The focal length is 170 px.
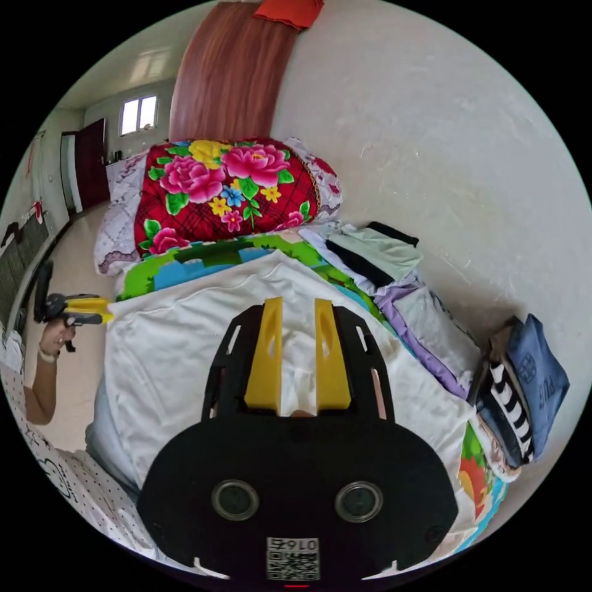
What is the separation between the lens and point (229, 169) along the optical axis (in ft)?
1.72

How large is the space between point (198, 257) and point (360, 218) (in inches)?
29.02

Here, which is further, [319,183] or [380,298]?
[319,183]

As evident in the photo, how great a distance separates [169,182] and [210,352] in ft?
1.85

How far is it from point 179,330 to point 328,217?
0.79 metres

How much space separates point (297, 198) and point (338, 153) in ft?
1.37

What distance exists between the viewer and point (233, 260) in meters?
0.48

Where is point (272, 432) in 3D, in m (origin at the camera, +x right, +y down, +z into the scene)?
(-0.008, 0.041, 0.045)

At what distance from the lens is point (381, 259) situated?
53.7 cm

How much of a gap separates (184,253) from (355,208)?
0.78 metres

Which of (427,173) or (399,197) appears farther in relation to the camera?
(399,197)

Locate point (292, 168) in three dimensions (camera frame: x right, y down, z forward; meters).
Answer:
(-0.022, -0.557, 0.601)

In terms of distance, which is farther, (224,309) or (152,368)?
(224,309)

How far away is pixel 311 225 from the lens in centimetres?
72.7

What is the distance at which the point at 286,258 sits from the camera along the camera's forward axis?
0.52 m

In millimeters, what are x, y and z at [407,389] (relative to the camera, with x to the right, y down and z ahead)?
(243, 195, 309)

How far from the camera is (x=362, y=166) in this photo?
63.7cm

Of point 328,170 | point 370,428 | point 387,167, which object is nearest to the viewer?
point 370,428

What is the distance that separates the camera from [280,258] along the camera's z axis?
0.52 meters

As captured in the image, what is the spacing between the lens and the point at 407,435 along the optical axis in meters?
0.04

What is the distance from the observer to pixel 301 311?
403 mm

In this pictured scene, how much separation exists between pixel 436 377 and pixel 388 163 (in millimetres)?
816

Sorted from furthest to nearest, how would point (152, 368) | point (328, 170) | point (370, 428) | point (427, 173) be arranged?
point (328, 170)
point (427, 173)
point (152, 368)
point (370, 428)
